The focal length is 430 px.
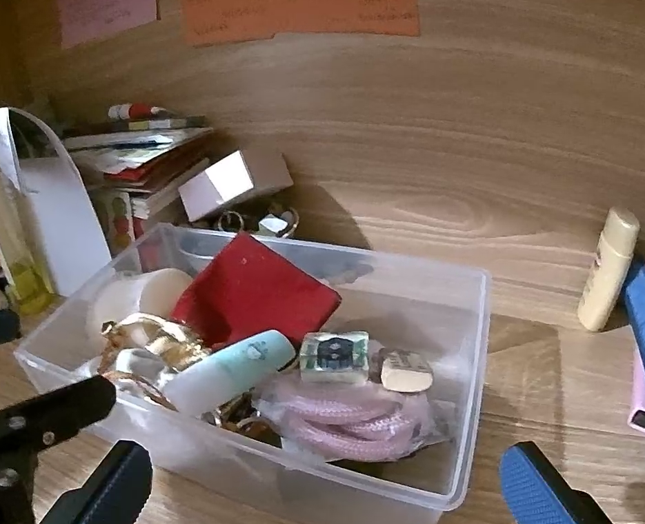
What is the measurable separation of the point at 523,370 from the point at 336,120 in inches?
9.80

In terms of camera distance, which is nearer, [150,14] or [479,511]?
[479,511]

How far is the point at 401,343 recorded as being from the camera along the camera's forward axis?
30.2cm

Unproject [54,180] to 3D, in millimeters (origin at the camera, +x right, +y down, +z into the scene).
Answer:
(-225, -78, 308)

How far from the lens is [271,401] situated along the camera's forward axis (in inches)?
7.30

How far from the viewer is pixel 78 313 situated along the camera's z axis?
0.252m

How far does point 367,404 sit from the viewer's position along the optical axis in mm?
180

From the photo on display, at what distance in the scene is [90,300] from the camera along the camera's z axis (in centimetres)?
26.1

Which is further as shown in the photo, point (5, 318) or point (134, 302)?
point (134, 302)

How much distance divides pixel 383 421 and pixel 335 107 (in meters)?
0.262

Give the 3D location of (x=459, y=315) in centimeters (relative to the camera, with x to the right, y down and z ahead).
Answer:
(9.1, 3.4, 27.1)

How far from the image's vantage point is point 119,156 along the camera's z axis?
308 mm

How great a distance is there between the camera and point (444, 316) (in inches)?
10.85

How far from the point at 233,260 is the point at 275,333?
2.17 inches

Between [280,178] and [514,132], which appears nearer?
[514,132]

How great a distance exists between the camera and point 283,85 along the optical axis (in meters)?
0.349

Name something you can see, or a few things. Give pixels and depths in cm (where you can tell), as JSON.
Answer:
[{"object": "red cloth", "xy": [255, 287], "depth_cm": 24.4}, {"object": "pale blue tube", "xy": [236, 369], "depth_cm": 19.4}, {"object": "pink coiled cord", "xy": [350, 418]}, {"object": "clear plastic bin", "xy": [459, 478]}, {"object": "cream bottle", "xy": [610, 270], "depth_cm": 26.9}]

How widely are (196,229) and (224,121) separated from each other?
0.125 m
